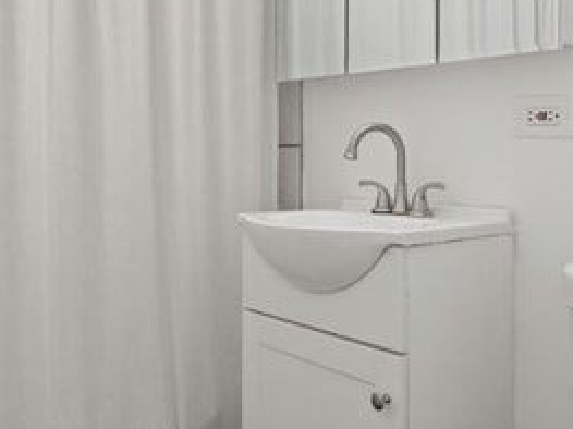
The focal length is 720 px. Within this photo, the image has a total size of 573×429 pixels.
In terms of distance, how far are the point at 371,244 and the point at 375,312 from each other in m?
0.13

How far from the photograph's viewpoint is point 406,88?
1647 mm

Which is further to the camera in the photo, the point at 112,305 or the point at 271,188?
the point at 271,188

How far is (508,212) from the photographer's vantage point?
1.46m

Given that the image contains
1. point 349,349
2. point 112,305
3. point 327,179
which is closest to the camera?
point 349,349

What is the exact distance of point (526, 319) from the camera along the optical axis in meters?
1.44

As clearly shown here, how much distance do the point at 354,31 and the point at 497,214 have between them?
1.89 ft

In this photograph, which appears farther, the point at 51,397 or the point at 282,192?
the point at 282,192

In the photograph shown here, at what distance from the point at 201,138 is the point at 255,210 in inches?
10.1

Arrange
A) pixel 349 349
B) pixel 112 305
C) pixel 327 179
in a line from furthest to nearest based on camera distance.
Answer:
pixel 327 179
pixel 112 305
pixel 349 349

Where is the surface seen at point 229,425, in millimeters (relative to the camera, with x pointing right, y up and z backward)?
(-142, -525, -1846)

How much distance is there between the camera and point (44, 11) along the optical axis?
146 centimetres

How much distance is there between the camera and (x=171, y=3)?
1.65m

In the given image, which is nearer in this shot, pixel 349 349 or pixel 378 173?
pixel 349 349

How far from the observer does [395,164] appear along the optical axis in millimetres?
1690

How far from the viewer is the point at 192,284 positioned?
5.70 feet

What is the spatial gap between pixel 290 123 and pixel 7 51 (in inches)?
31.8

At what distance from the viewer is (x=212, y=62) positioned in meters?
1.75

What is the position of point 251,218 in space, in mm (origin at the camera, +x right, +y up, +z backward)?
(-72, -7, -1493)

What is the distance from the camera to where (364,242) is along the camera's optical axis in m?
1.26

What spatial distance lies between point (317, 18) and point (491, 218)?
0.70 metres

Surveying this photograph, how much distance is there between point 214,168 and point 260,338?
45 centimetres

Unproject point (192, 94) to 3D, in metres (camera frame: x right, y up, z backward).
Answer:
(-0.22, 0.29, -1.72)
